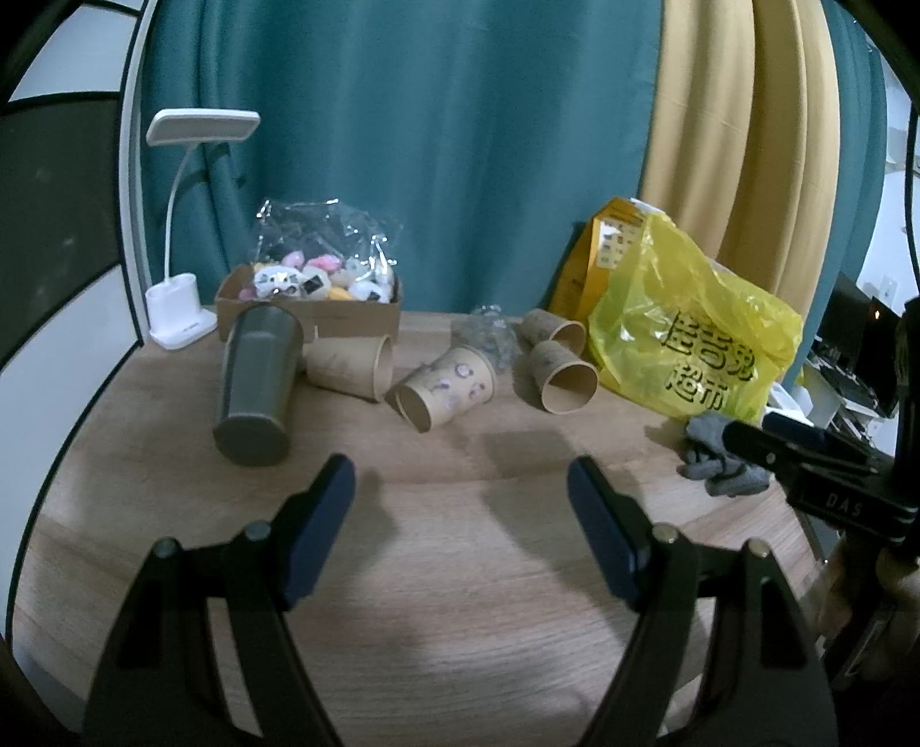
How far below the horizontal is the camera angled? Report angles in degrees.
33
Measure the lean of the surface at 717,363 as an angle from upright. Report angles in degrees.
27
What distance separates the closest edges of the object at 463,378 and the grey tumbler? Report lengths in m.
0.10
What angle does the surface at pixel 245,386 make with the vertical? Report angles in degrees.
79
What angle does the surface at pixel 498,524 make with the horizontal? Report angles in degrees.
0
